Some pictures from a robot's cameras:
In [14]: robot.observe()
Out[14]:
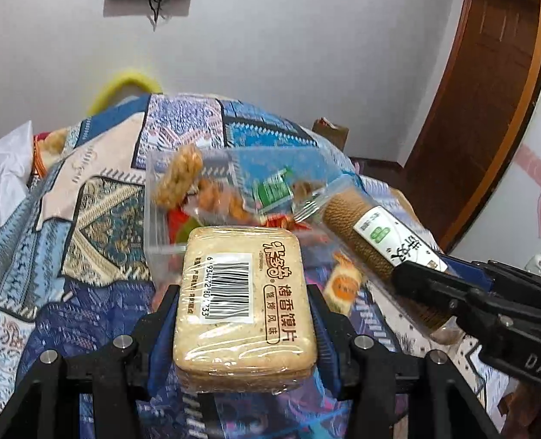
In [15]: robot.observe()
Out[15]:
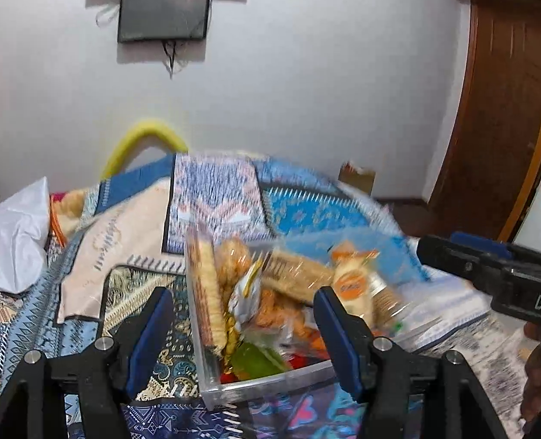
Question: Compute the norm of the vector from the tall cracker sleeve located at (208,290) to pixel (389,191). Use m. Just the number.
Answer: 1.973

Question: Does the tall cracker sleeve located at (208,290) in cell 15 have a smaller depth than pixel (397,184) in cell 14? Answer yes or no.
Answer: yes

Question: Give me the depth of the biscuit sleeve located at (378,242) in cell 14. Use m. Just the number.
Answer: 0.142

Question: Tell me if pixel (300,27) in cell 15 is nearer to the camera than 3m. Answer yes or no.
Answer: yes

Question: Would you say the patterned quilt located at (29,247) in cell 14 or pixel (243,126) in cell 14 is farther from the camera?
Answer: pixel (243,126) in cell 14

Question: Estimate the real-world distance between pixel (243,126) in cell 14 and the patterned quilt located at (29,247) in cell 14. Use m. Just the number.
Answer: 0.458

